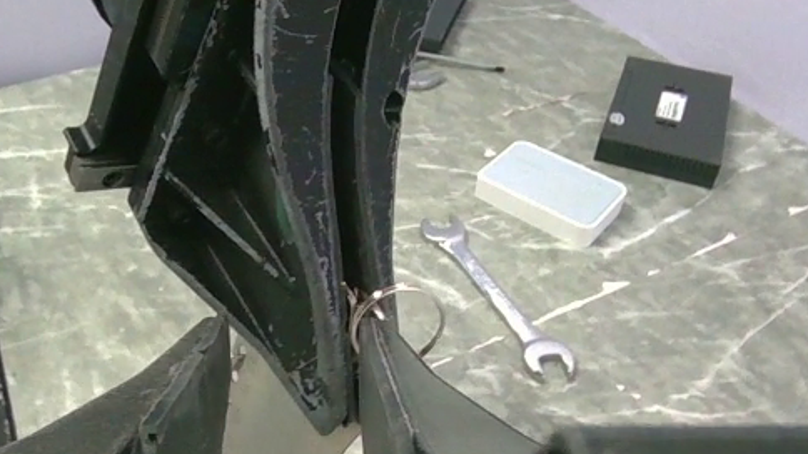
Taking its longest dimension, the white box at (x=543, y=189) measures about 10.6 cm.
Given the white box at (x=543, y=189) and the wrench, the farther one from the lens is the white box.
